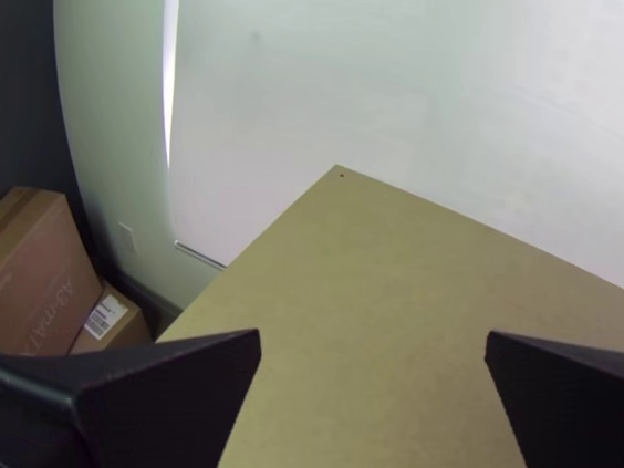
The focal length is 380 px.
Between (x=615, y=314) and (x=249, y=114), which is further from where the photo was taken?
(x=249, y=114)

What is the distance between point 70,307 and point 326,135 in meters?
0.896

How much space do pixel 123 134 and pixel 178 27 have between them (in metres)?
0.371

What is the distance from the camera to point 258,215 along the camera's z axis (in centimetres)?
78.5

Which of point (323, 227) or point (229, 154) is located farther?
point (229, 154)

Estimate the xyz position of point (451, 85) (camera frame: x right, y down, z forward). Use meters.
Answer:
(0.184, -0.205, 0.469)

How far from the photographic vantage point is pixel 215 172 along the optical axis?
0.782 m

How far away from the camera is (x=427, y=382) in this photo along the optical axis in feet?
1.095

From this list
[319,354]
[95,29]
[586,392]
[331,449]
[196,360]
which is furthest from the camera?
[95,29]

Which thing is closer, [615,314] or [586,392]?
[586,392]

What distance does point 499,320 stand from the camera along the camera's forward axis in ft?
1.309

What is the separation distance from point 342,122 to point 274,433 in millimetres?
457

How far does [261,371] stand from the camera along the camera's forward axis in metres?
0.332

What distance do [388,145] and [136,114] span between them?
24.38 inches

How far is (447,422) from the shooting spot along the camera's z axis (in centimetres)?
30.1

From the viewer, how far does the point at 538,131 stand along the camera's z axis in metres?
0.440

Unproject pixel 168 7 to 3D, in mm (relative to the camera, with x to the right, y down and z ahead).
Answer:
(-300, -440, 619)

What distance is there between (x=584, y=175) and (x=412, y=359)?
359 mm

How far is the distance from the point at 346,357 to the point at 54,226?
35.33 inches

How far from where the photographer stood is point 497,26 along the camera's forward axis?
1.294 ft

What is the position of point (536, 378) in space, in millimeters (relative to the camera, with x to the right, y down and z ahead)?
(50, 33, 71)

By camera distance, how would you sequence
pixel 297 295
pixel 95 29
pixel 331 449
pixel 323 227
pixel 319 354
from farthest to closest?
pixel 95 29 > pixel 323 227 > pixel 297 295 > pixel 319 354 > pixel 331 449

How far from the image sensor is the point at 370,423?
0.984 feet
